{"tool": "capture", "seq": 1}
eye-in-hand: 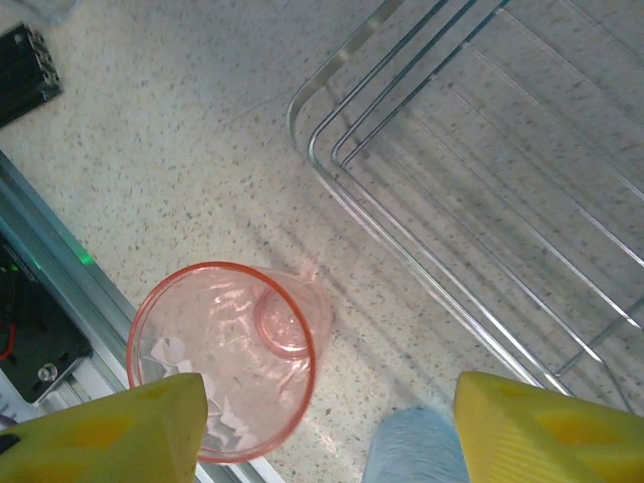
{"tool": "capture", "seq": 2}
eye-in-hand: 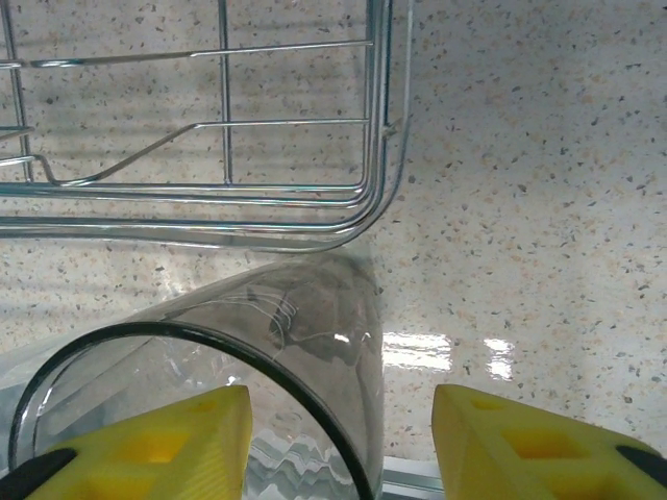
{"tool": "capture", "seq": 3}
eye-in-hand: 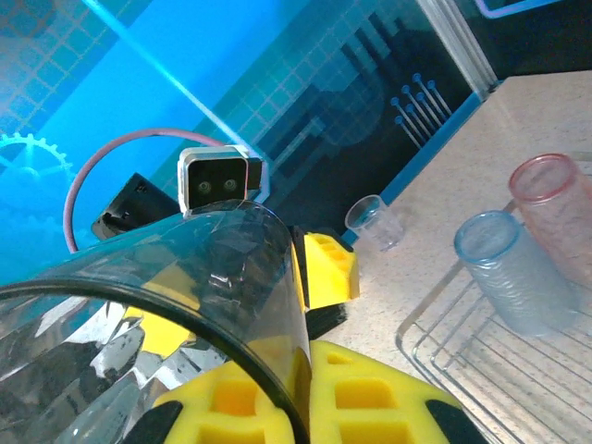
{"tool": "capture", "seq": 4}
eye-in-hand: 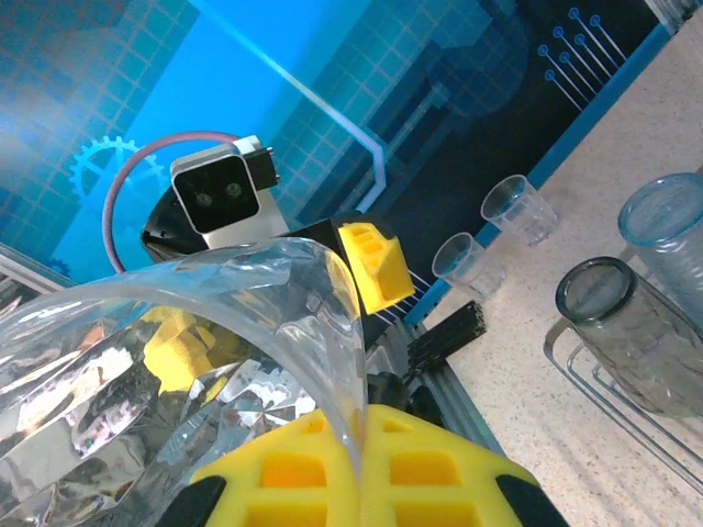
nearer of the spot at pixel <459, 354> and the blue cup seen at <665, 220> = the blue cup seen at <665, 220>
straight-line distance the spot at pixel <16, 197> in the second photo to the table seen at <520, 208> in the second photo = 11.1 inches
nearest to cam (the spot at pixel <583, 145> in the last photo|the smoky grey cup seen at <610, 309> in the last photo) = the smoky grey cup seen at <610, 309> in the last photo
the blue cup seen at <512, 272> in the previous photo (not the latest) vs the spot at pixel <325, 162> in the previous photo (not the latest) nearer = the blue cup seen at <512, 272> in the previous photo (not the latest)
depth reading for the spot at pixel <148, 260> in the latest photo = 30.2 inches
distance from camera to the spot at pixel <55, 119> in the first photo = 13.5 inches
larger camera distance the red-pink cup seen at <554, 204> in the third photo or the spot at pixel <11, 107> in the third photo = the spot at pixel <11, 107> in the third photo
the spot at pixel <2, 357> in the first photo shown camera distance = 12.8 inches
